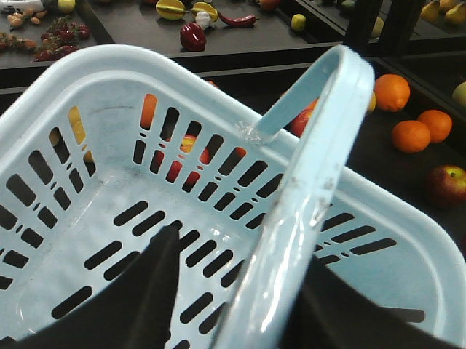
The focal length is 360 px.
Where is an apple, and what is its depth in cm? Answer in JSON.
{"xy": [445, 181], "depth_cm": 63.4}
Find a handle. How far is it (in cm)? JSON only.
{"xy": [255, 320], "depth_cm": 8.1}
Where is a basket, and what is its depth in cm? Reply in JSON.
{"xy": [86, 200], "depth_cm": 31.4}
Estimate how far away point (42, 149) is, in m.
0.215
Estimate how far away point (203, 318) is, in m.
0.317
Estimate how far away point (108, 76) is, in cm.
21.8
